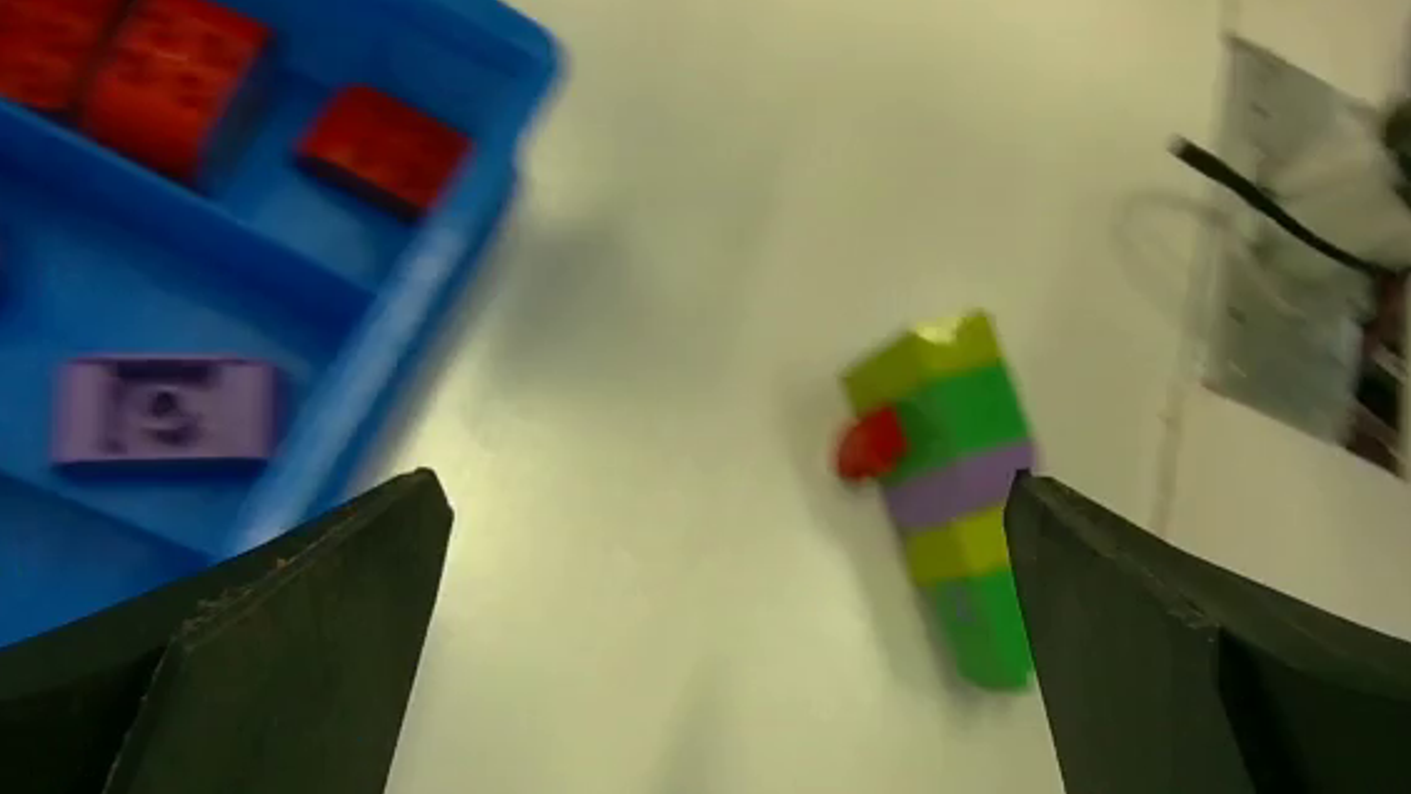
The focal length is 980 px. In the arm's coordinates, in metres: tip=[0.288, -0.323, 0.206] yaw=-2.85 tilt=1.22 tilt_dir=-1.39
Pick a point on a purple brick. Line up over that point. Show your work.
Purple brick: at (133, 413)
Spot straight below the gripper: (576, 619)
Error right in the picture ≈ -0.135 m
Error up in the picture ≈ 0.052 m
Picture right, in the arm's axes = (cos(yaw), sin(yaw)) = (cos(-2.85), sin(-2.85)) = (-0.958, -0.287)
Picture up, in the arm's axes = (-sin(yaw), cos(yaw)) = (0.287, -0.958)
Move = error right * picture right + error up * picture up = -0.135 * (-0.958, -0.287) + 0.052 * (0.287, -0.958) = (0.144, -0.011) m
Goal = tip + move = (0.288, -0.323) + (0.144, -0.011) = (0.432, -0.334) m
Length of the move = sqrt(0.144^2 + (-0.011)^2) = 0.144 m
Already lined up (within 0.02 m)? 0.144 >= 0.02, so no
